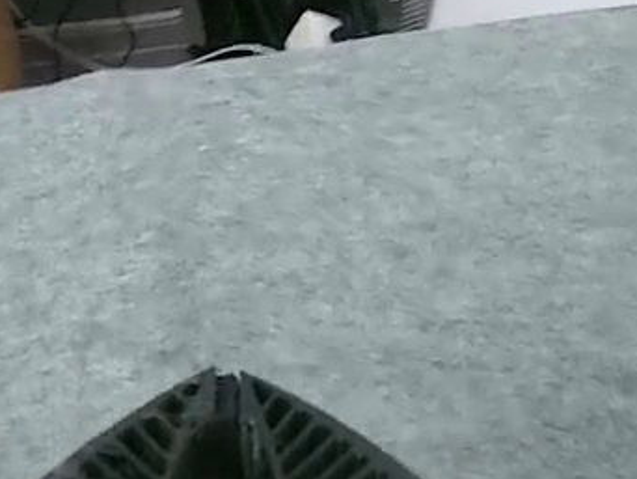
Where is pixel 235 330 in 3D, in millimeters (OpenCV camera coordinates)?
(-31, 34, 315)

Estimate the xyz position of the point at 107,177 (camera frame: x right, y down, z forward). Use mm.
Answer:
(-89, -26, 353)

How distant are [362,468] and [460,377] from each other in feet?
0.674

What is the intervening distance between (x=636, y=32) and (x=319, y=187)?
0.167 meters

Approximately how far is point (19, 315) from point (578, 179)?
229 mm

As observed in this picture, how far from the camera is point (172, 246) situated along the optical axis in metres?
0.335

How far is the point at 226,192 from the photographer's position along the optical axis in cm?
34.9

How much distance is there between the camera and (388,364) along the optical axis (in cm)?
30.8

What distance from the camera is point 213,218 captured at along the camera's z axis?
342mm

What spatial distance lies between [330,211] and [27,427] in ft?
0.465

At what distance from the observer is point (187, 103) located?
1.226ft

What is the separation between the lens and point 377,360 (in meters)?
0.309

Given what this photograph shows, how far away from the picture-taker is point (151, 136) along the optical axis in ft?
1.194

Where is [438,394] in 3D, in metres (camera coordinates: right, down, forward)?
(0.043, 0.055, 0.302)

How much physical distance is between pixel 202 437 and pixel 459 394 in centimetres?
19.8

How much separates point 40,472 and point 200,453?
0.631 feet

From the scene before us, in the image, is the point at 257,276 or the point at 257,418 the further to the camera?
the point at 257,276

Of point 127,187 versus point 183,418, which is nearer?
point 183,418

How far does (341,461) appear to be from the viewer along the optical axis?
107mm

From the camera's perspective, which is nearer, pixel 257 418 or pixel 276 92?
pixel 257 418

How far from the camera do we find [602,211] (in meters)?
0.343
